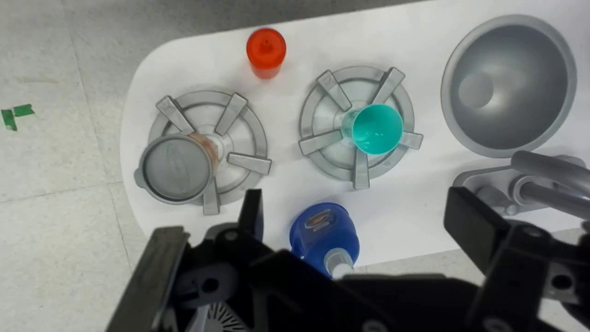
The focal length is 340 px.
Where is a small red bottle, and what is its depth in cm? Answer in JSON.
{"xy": [267, 50], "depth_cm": 31.9}
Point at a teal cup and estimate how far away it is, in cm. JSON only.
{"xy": [377, 129], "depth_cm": 32.0}
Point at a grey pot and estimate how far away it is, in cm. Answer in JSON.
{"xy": [175, 168], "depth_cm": 31.1}
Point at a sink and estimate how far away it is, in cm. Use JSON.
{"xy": [509, 88], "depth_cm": 41.1}
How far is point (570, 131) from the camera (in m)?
0.413
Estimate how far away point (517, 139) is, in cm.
41.1
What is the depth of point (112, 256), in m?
0.894
